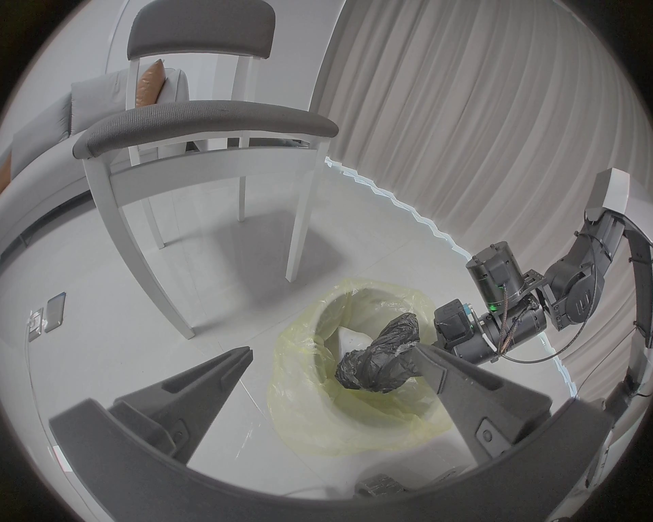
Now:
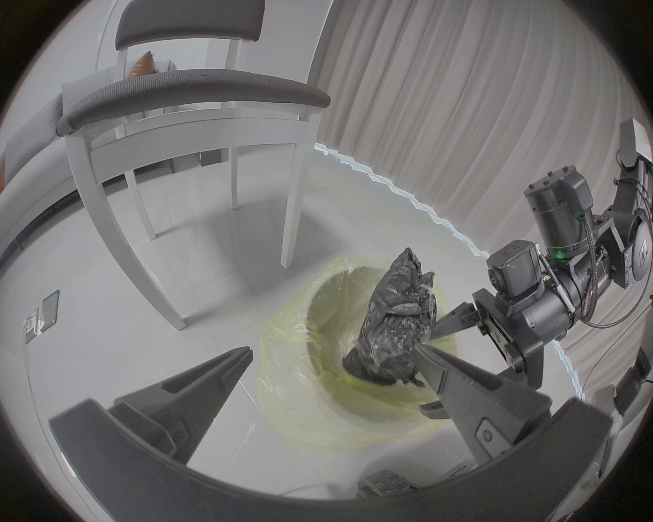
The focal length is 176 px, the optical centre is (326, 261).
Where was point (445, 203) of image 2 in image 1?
[445, 217]
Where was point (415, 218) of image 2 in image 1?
[416, 231]
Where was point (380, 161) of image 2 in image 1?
[382, 175]
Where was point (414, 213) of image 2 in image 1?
[414, 227]
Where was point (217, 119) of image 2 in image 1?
[234, 149]
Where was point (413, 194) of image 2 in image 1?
[414, 207]
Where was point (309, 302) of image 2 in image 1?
[316, 321]
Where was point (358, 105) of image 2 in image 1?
[362, 120]
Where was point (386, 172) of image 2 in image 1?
[389, 186]
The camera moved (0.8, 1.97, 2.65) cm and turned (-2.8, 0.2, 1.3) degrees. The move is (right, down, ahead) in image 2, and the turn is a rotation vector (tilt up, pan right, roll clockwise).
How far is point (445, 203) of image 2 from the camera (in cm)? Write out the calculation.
Match in image 1: (445, 217)
Lens distortion: too large to triangulate
Depth by eye ≈ 111.1 cm
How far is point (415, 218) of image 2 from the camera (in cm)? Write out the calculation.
Match in image 1: (416, 231)
Lens distortion: too large to triangulate
Depth by eye ≈ 107.6 cm
